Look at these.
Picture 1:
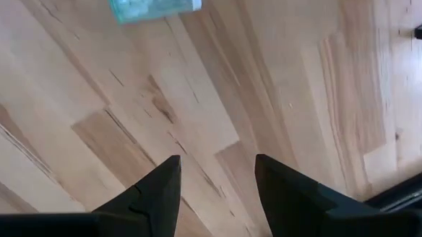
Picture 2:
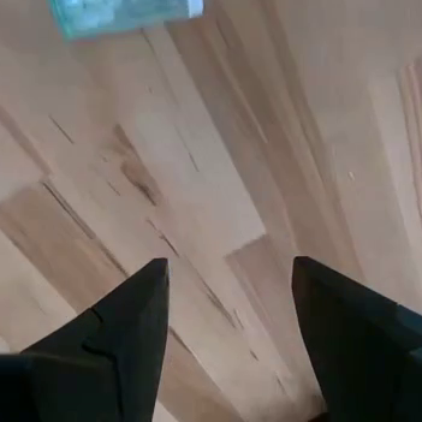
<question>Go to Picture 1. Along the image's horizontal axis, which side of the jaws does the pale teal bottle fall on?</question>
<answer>left</answer>
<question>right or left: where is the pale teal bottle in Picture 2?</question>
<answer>left</answer>
